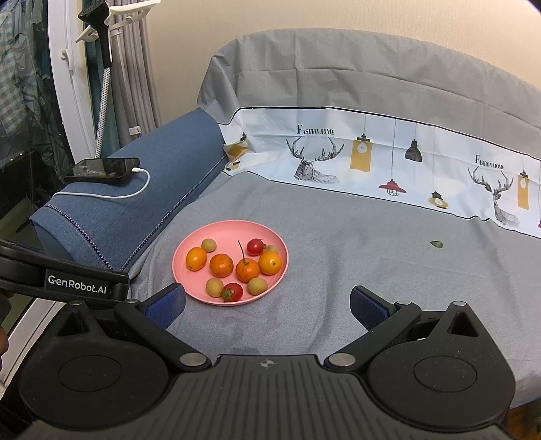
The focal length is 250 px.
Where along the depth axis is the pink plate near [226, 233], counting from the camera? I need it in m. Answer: 0.495 meters.
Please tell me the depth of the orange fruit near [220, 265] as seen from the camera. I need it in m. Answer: About 0.401 meters.
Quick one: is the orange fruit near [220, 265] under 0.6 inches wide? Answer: no
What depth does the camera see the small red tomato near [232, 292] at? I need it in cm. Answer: Depth: 36.2 centimeters.
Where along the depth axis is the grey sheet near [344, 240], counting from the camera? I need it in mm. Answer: Roughly 488 millimeters from the viewpoint.
